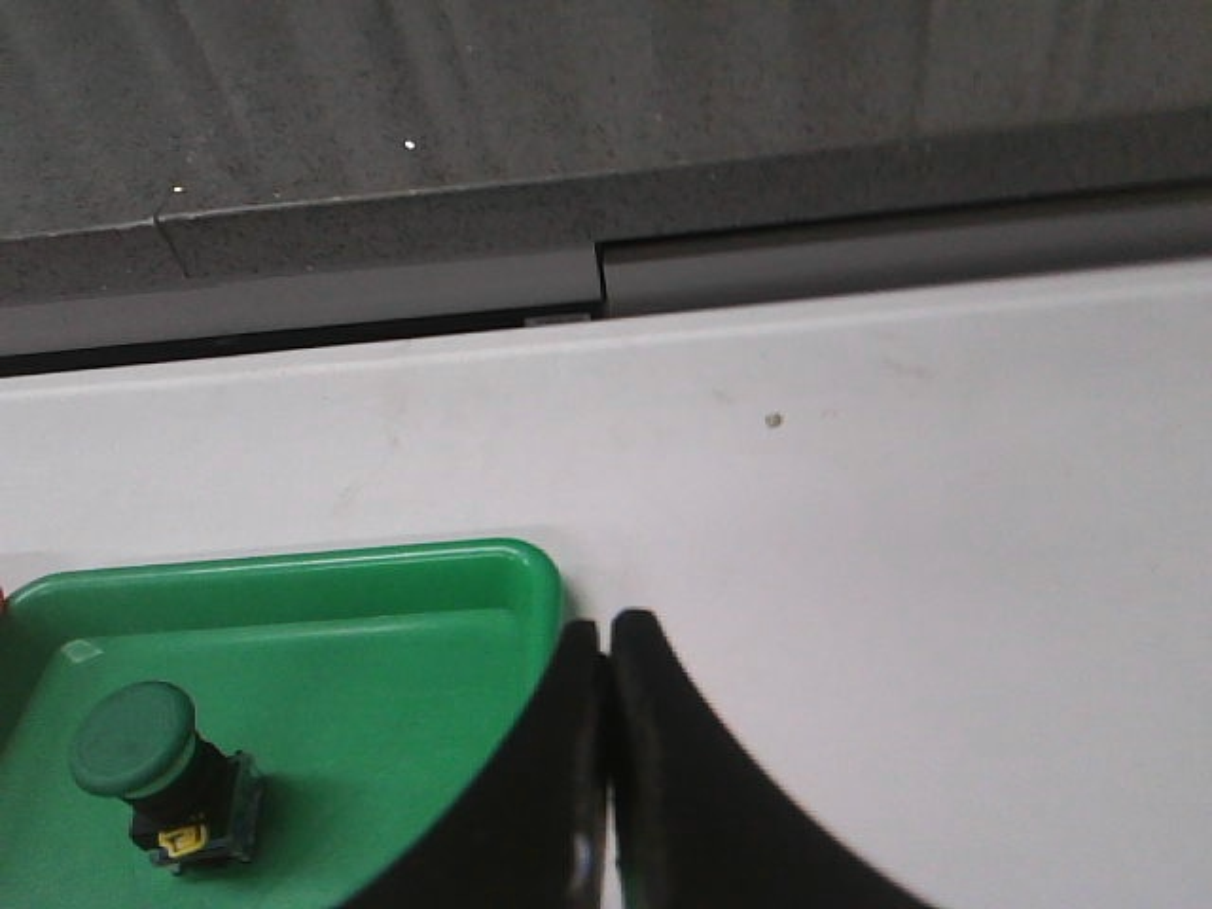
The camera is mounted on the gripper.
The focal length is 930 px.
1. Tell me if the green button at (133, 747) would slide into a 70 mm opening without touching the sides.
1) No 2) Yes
2
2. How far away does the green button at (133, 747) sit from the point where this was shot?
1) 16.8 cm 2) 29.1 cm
2
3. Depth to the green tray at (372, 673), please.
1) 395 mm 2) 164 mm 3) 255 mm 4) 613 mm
1
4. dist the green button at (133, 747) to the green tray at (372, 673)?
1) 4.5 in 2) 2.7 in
1
